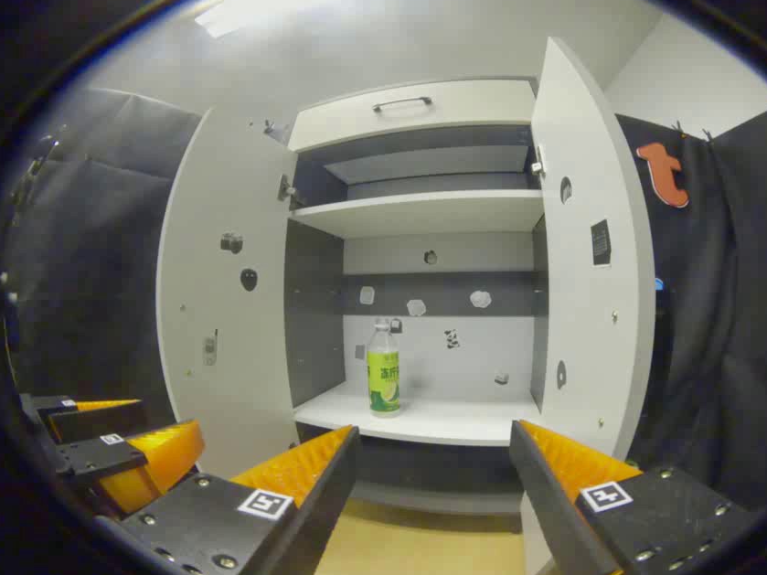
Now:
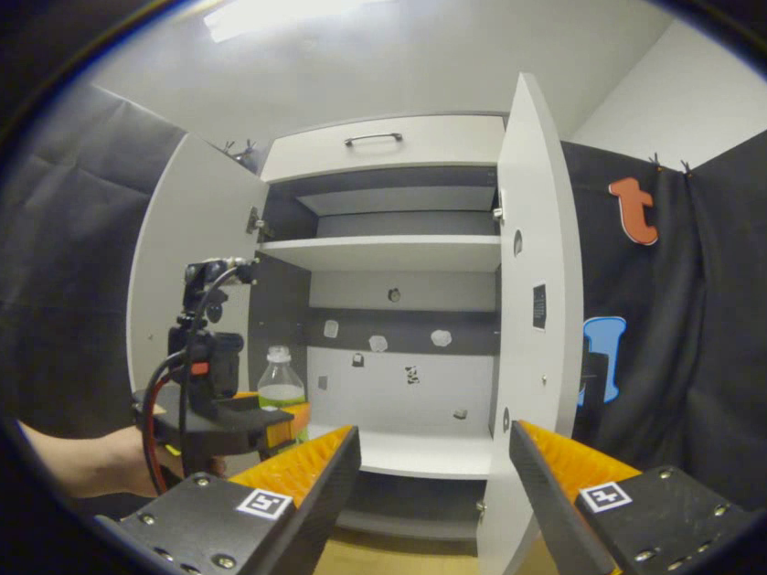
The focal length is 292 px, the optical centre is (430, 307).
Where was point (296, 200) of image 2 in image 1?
[325, 169]
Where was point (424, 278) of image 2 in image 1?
[461, 240]
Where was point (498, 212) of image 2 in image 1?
[537, 166]
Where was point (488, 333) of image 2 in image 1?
[529, 292]
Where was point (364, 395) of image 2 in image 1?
[402, 362]
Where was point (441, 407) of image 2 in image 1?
[482, 372]
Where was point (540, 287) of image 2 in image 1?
[600, 223]
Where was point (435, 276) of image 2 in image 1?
[472, 238]
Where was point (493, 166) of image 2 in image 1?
[526, 125]
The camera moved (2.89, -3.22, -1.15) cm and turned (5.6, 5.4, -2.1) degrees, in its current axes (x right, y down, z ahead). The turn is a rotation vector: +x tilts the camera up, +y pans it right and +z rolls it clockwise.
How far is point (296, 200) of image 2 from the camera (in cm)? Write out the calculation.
Match in image 1: (325, 169)
Lens distortion: too large to triangulate
Depth by eye ≈ 62.0 cm
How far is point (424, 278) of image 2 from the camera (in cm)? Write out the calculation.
Match in image 1: (461, 240)
Lens distortion: too large to triangulate
Depth by eye ≈ 72.9 cm
